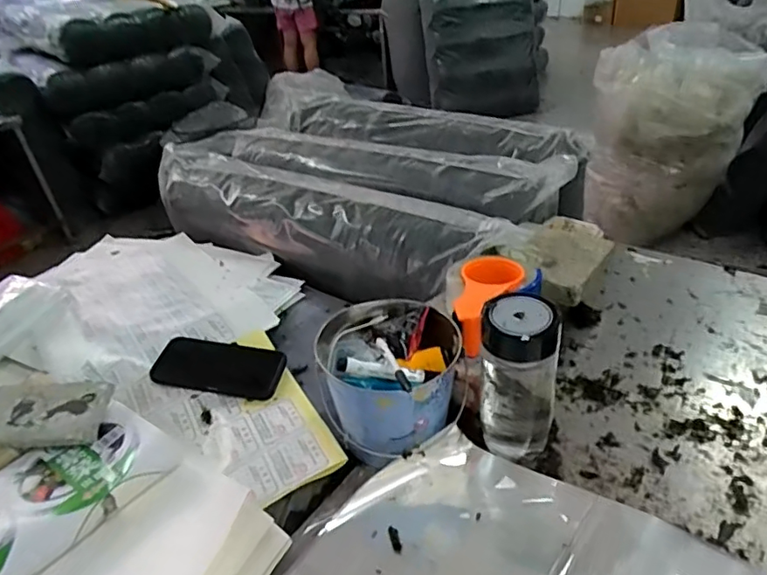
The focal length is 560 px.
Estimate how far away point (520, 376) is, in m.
0.549
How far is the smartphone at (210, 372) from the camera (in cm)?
74.0
